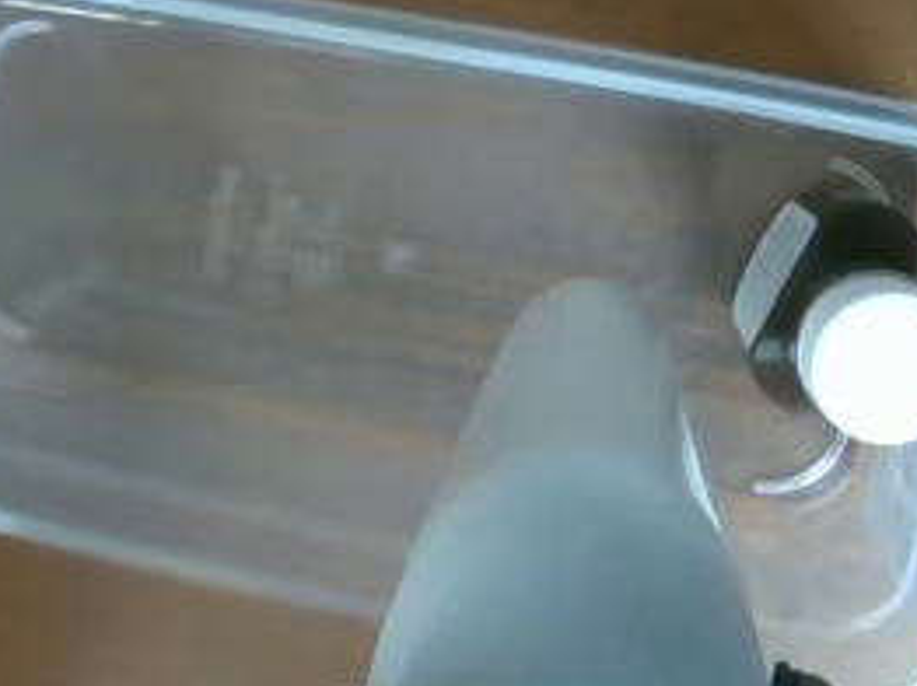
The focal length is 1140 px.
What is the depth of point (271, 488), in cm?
37.1
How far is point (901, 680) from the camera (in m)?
0.350
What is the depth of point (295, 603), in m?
0.379
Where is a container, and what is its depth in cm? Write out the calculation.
Position in the image: (113, 232)
Edges: (274, 595), (394, 15)
Size in pixels = sqrt((394 - 274)**2 + (595 - 15)**2) = 592 px
True size ~ 19.1 cm
Distance from the camera = focal length * true size / size in pixels = 1140 * 19.1 / 592 = 36.8 cm
